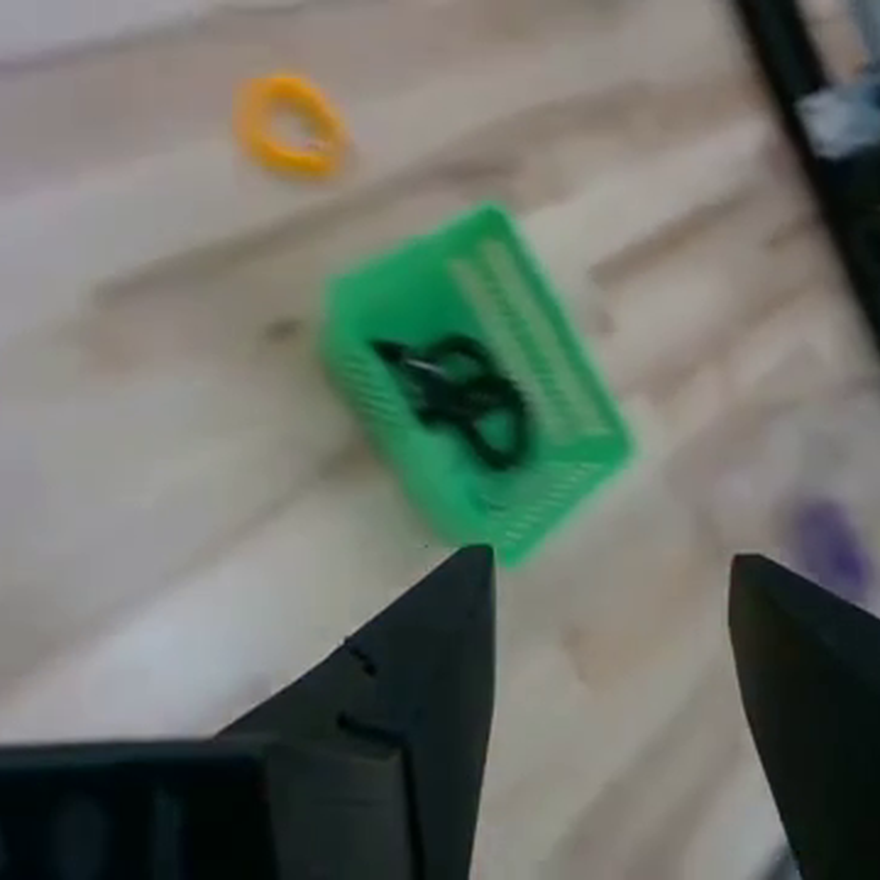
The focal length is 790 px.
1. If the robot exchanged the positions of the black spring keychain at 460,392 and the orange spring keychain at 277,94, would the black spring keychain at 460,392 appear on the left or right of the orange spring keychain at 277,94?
left
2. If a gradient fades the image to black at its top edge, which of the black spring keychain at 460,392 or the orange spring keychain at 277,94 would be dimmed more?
the orange spring keychain
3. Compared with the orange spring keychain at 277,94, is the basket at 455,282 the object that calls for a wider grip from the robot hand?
yes
